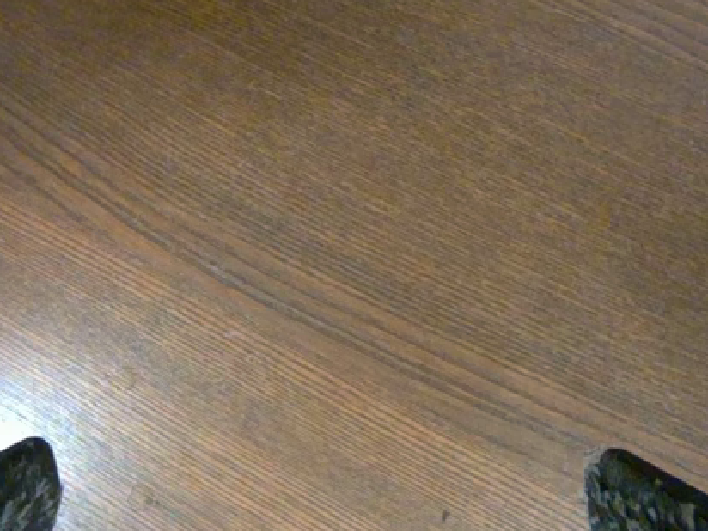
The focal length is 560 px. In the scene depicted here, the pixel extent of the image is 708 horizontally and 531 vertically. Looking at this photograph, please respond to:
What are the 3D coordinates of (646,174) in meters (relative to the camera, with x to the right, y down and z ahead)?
(0.117, -0.036, 0.225)

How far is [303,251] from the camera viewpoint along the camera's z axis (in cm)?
23.6

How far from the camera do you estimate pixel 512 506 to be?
21.7 cm

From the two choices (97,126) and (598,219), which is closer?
(598,219)

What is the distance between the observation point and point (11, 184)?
9.92 inches

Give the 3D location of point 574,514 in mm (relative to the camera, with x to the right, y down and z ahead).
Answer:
(85, 96, 215)

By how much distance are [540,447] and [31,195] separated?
0.806 feet

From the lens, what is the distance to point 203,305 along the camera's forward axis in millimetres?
237

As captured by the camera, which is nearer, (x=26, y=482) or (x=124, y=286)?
(x=26, y=482)

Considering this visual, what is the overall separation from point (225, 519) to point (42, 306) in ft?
0.407

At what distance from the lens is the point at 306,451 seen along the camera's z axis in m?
0.227

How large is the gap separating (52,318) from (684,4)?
29.9 centimetres

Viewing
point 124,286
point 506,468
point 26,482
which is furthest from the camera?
point 124,286

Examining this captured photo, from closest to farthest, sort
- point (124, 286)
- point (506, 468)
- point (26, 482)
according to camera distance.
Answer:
point (26, 482), point (506, 468), point (124, 286)

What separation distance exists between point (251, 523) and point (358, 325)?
0.304 feet

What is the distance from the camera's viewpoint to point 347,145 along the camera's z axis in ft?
0.782

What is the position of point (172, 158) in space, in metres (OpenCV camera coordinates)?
(-0.080, -0.047, 0.245)

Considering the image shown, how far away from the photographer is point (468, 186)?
23.2 centimetres

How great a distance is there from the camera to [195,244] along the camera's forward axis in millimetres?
240

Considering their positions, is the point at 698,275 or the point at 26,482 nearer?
the point at 26,482

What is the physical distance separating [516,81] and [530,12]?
0.100 feet

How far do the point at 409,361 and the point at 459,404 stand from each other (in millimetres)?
26

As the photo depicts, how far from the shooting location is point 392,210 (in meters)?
0.234
